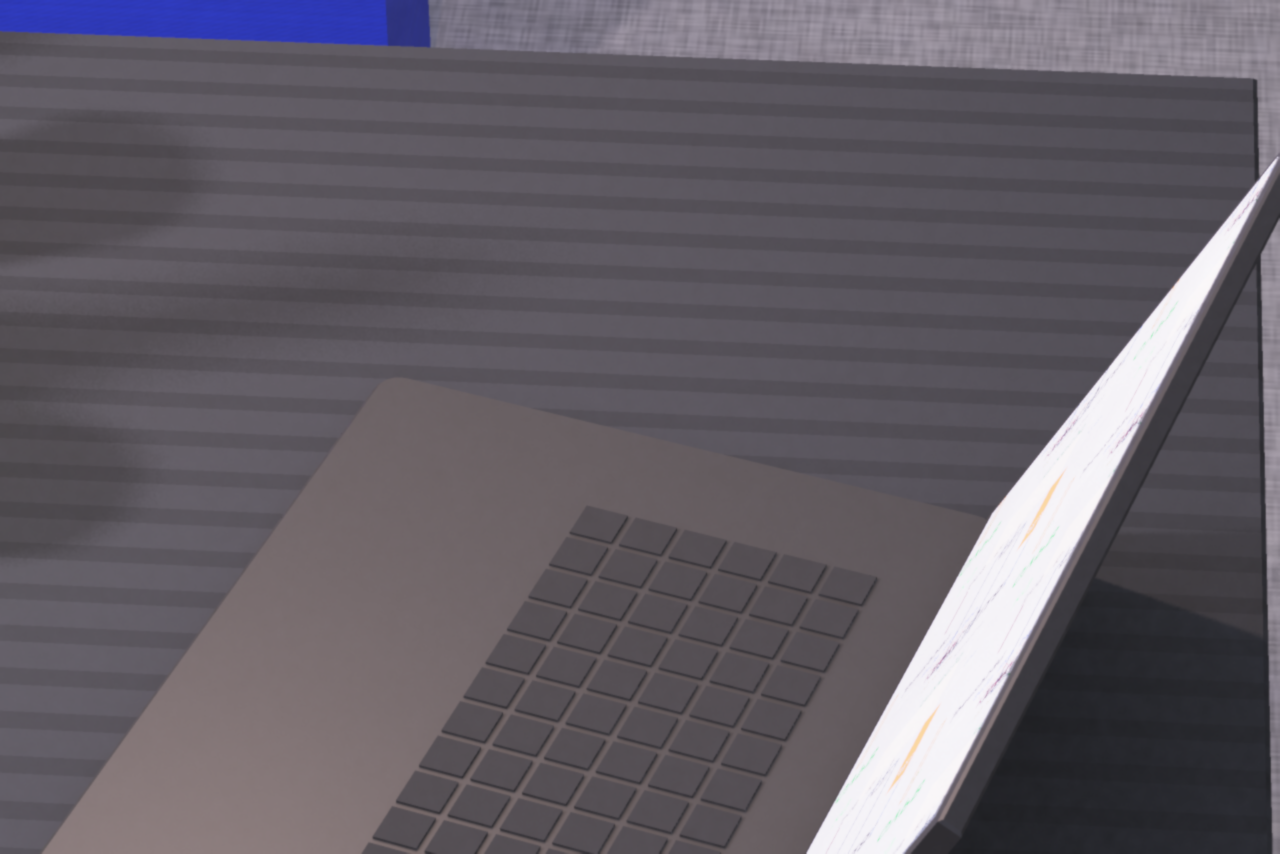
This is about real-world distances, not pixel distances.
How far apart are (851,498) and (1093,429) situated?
0.18 m

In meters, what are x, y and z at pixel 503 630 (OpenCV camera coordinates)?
(-0.048, 0.071, 1.754)

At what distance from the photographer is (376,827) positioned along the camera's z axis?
167.6cm

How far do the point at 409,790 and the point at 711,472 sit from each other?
0.20m

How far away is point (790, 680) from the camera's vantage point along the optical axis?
1730 millimetres

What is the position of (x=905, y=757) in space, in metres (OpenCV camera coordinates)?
(0.083, 0.103, 1.558)

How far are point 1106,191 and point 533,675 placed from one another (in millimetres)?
373

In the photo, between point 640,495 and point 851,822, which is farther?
point 640,495

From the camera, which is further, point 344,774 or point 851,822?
point 344,774

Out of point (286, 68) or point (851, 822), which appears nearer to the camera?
point (851, 822)

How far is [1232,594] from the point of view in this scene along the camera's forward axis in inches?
70.20

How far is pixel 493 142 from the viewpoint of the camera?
200.8 cm

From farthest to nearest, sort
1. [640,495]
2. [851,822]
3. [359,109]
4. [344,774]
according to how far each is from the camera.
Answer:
1. [359,109]
2. [640,495]
3. [344,774]
4. [851,822]

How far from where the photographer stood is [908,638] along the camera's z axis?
1.75m

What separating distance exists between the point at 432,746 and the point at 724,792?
10.2cm

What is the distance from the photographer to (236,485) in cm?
183.9

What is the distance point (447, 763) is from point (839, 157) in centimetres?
39.9

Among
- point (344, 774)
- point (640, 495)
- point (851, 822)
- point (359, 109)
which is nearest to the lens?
point (851, 822)

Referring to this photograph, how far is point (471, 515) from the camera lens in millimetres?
1804

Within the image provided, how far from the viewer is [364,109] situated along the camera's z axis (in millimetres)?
2027

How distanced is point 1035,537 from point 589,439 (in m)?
0.27

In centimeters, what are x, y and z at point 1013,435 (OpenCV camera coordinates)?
(13.8, 0.3, 185.6)

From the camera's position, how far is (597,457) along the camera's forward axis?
6.003 feet
